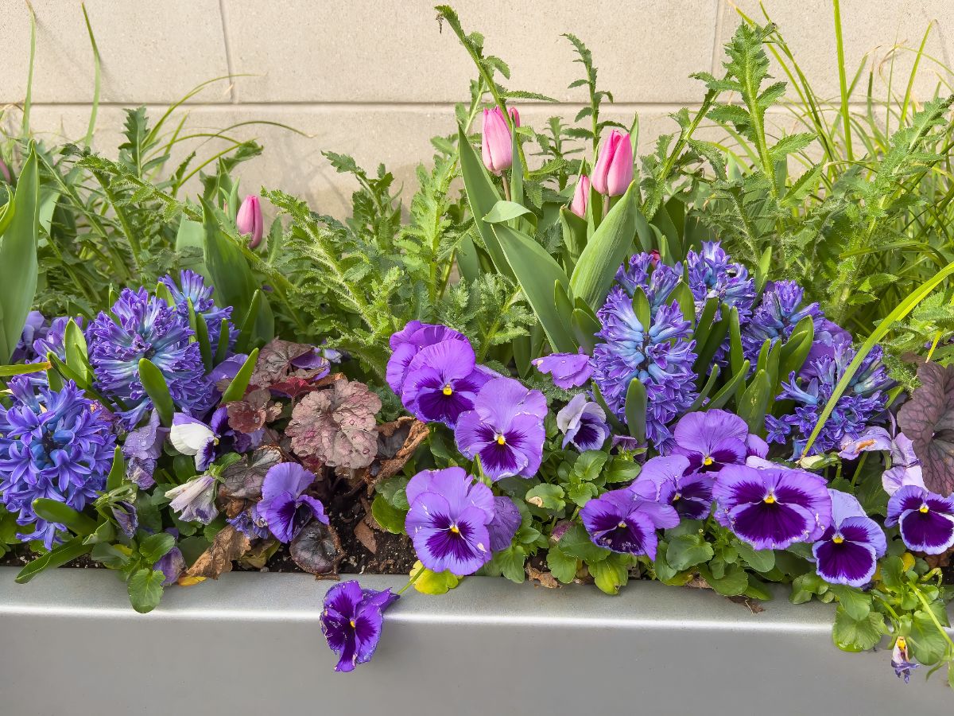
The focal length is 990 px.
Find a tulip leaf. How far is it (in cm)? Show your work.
Position in the image: (482, 201)
Edges: (459, 127), (509, 278)
Apparent size = √((509 - 459)² + (278 - 127)²) = 159 px
Physical size ≈ 11.0 cm
Depth = focal length · physical size / apparent size = 990 · 11.0 / 159 = 68.5 cm
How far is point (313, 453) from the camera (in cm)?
62.7
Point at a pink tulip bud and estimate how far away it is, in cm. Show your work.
Position in the image: (496, 142)
Edges: (493, 108), (499, 173)
Apparent size = √((499 - 493)² + (173 - 108)²) = 65 px
Physical size ≈ 4.5 cm
Depth = focal length · physical size / apparent size = 990 · 4.5 / 65 = 68.5 cm
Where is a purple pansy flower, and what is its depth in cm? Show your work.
Position in the image: (772, 505)
Edges: (712, 495), (831, 515)
Apparent size = √((831 - 712)² + (515 - 495)²) = 121 px
Physical size ≈ 7.1 cm
Depth = focal length · physical size / apparent size = 990 · 7.1 / 121 = 58.1 cm
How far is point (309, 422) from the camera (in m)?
0.637
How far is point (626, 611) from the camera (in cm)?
60.5
